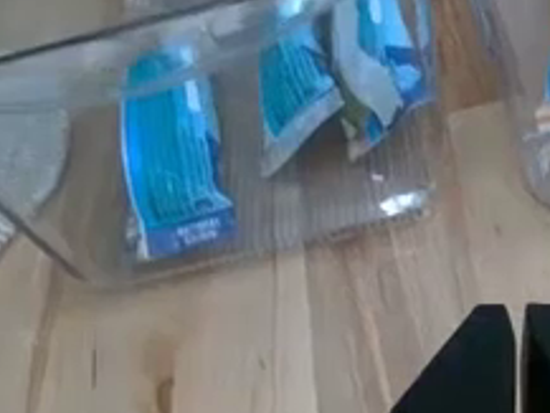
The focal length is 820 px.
depth to the surface at column 254, row 335	26.1 centimeters
the surface at column 315, row 44 depth estimate	22.4 centimeters
the surface at column 457, row 49 distance from viewpoint	33.0 centimeters
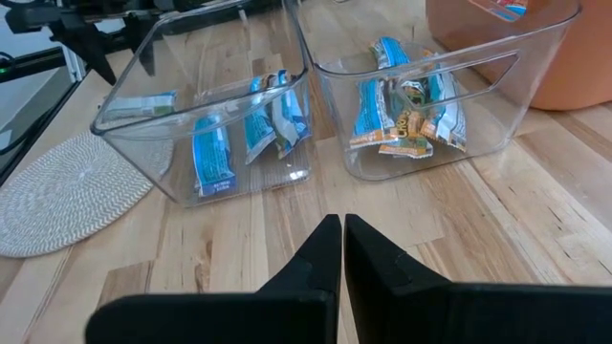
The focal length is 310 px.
depth to the surface at column 446, row 331	3.8 centimeters
the surface at column 108, row 233 depth estimate	27.9 centimeters
the surface at column 498, row 239 distance from viewpoint	20.3 centimeters
